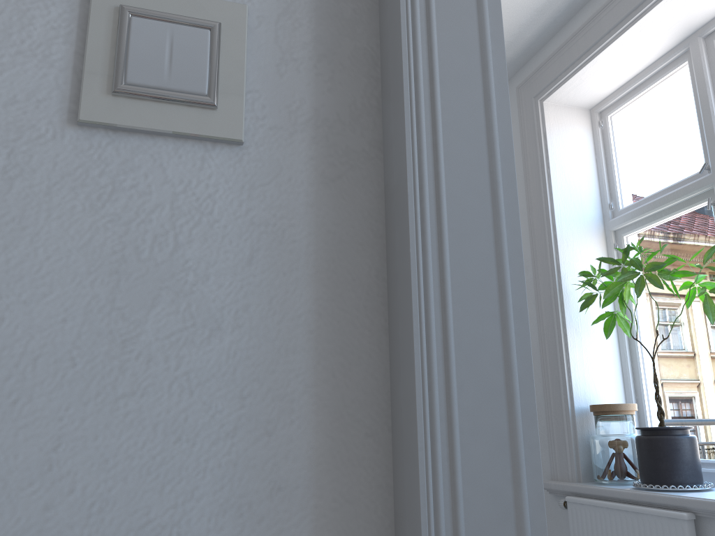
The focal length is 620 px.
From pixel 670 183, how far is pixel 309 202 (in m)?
2.78

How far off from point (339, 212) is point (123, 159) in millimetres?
173

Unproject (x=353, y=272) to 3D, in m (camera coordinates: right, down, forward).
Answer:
(0.00, 0.00, 0.50)

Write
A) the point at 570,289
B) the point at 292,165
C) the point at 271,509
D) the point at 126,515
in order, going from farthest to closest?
the point at 570,289 → the point at 292,165 → the point at 271,509 → the point at 126,515

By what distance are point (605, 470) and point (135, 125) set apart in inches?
105

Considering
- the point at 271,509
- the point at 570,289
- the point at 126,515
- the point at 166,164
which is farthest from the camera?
the point at 570,289

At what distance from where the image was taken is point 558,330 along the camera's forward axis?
2.97 m

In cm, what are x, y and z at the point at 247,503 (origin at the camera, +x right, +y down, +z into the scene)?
(-8, 16, 44)

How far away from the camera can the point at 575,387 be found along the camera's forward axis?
9.46ft

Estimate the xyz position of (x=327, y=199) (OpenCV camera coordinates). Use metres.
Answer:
(-0.02, -0.06, 0.51)

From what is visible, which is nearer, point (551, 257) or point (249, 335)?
point (249, 335)

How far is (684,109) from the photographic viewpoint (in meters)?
2.79

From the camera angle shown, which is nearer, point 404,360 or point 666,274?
point 404,360

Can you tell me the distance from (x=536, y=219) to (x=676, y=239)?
66cm

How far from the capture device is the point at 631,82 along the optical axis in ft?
10.0

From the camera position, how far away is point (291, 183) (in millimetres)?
507

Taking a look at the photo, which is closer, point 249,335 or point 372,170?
point 249,335

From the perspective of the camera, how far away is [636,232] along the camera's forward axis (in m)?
3.02

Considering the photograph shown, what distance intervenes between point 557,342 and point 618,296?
381 millimetres

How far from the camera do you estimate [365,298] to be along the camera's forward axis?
503 mm

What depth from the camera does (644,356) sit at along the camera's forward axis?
9.62 feet

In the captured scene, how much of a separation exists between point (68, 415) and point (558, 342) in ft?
9.21

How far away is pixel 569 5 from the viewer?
9.63 feet
